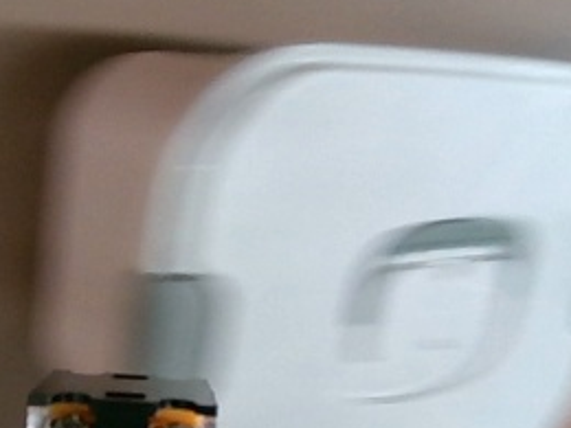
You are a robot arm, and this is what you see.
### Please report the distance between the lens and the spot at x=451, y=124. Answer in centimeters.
38.7 centimeters.

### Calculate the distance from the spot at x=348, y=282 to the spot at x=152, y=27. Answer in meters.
0.176 meters.

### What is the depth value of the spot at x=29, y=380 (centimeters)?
46.6 centimeters.

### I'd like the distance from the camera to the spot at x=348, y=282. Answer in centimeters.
37.7 centimeters.

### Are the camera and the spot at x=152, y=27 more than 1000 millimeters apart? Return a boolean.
False

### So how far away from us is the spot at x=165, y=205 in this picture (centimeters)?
31.3 centimeters.

